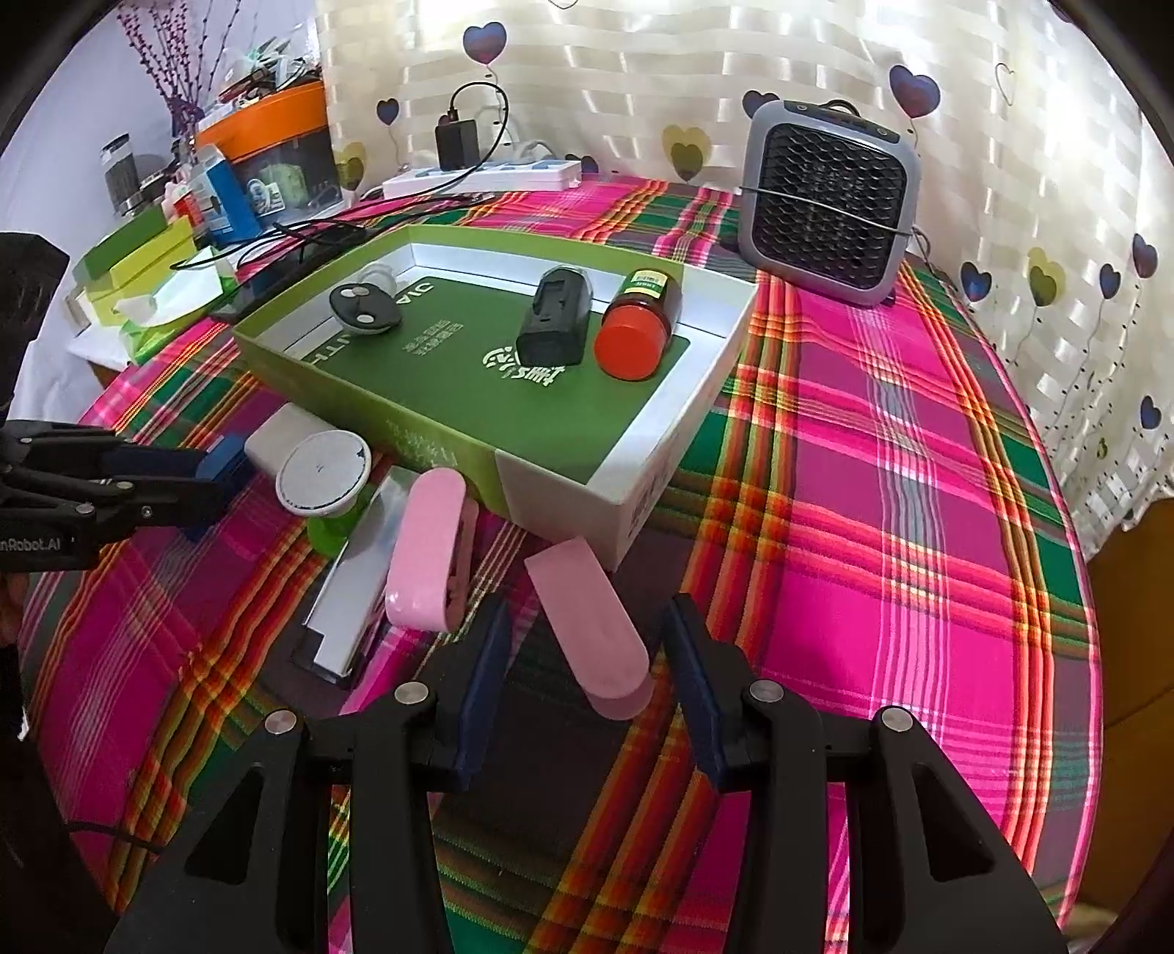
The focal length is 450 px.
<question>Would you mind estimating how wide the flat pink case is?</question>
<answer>about 1.8 cm</answer>
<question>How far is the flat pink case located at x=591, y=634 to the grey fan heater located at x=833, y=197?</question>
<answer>about 28.3 cm</answer>
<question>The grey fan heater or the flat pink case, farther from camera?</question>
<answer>the grey fan heater</answer>
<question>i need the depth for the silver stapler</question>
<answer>about 12.2 cm</answer>
